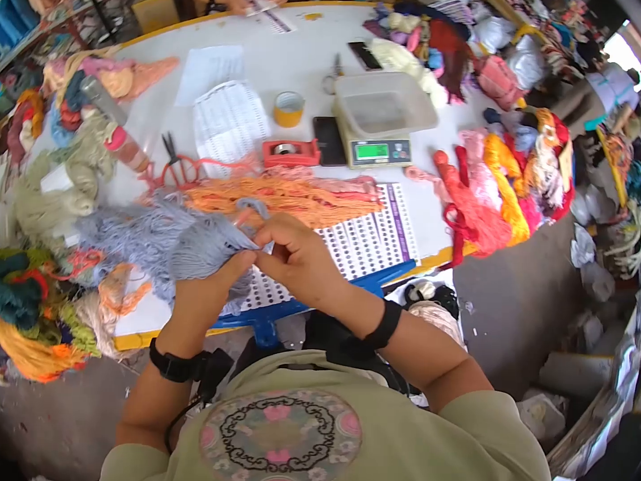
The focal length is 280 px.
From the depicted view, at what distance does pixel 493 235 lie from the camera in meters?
0.759

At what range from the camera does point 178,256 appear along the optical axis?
10.57 inches

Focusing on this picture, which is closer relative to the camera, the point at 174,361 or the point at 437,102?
the point at 174,361

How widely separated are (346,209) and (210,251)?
48.0cm

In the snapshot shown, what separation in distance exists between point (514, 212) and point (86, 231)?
50.99 inches

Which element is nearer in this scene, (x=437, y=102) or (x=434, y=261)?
(x=434, y=261)

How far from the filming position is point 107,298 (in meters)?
0.521

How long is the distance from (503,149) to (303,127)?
2.243 ft

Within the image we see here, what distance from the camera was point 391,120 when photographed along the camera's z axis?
0.691 m

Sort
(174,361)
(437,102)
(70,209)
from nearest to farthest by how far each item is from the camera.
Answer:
(174,361)
(70,209)
(437,102)

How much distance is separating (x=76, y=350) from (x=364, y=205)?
2.977ft

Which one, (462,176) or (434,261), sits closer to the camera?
(434,261)

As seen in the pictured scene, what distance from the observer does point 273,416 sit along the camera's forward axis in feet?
0.728

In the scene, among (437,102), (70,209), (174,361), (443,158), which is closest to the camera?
(174,361)

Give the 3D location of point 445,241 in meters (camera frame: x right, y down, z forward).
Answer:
(0.371, 0.003, 0.752)

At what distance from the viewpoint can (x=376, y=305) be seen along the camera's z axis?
31.4cm

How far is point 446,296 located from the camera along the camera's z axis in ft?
4.202

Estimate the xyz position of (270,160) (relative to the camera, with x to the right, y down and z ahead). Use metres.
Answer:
(-0.125, -0.204, 0.674)

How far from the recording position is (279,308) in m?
0.645

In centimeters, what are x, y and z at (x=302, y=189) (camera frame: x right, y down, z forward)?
(-4.4, -12.7, 68.2)

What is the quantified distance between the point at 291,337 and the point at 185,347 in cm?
99.3

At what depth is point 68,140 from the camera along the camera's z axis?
0.570 meters

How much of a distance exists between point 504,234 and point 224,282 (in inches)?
34.11
